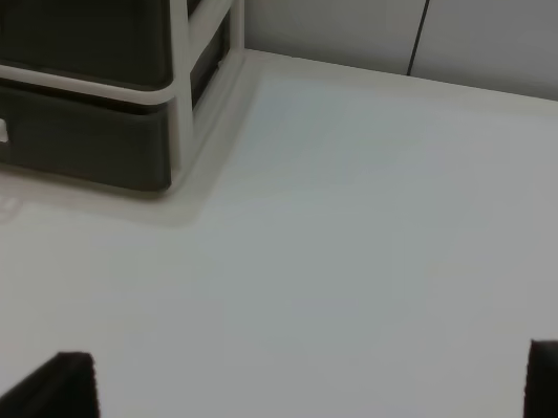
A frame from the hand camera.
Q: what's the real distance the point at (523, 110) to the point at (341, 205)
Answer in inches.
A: 9
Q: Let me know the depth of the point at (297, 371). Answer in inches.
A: 16
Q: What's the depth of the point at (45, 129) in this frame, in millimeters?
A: 468
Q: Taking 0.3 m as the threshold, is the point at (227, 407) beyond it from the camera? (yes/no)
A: Yes.
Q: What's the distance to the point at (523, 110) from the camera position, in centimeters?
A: 62
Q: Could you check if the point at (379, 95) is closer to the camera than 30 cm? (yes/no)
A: No.
